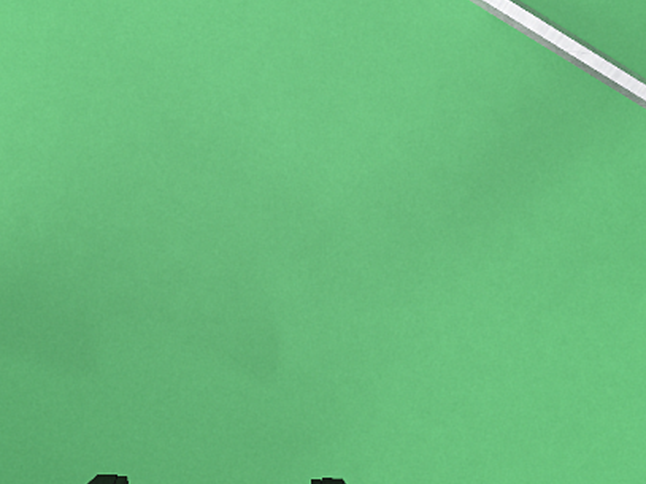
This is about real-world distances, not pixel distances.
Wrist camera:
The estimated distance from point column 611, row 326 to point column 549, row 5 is 0.058 m.
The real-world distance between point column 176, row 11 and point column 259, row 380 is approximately 0.069 m.
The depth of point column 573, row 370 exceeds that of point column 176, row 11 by 0.021 m.
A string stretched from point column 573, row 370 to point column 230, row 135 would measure 0.077 m.
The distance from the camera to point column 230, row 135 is 0.132 m.
